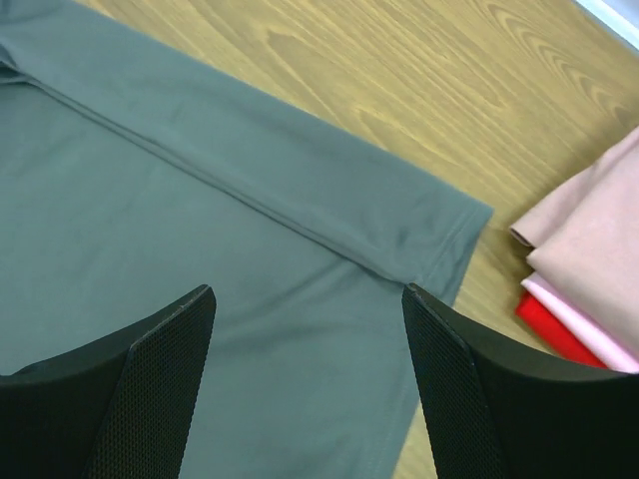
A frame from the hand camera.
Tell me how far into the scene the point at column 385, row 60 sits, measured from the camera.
34.3 cm
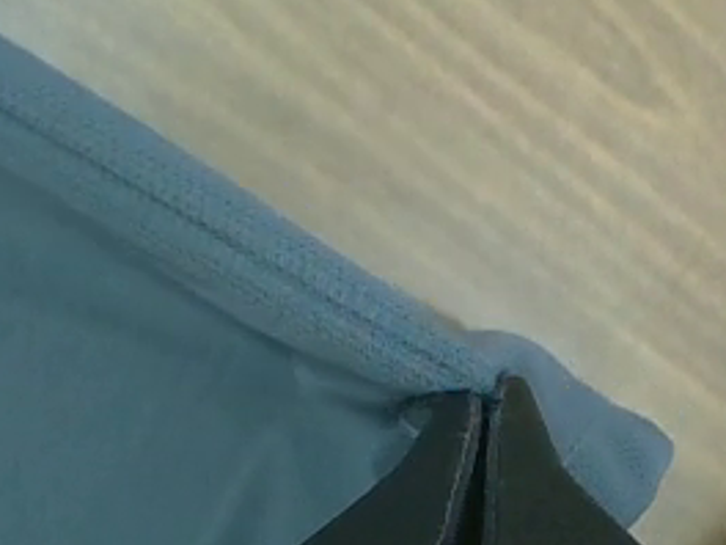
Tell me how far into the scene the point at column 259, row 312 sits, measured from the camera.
19.9 cm
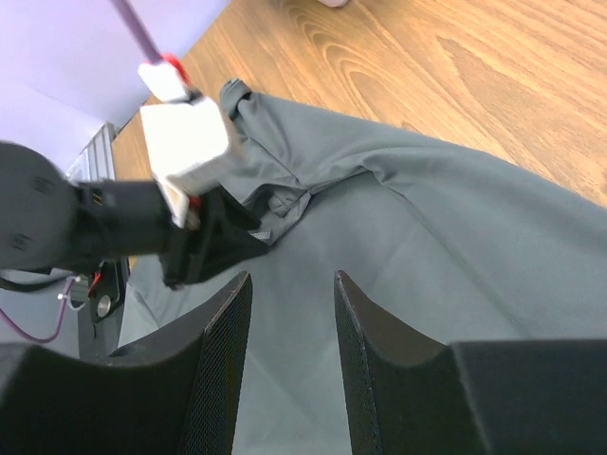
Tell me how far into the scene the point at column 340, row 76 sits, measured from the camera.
39.7 cm
